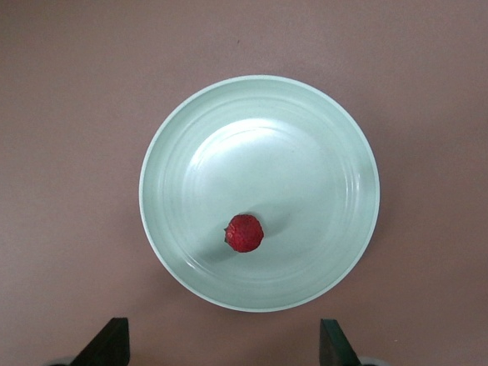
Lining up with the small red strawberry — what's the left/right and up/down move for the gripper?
right by 0.9 centimeters; up by 2.9 centimeters
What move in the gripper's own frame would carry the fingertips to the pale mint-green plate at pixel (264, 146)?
right by 2.6 centimeters; up by 10.1 centimeters; forward by 12.2 centimeters
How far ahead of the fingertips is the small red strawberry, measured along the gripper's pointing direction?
around 10.3 centimeters
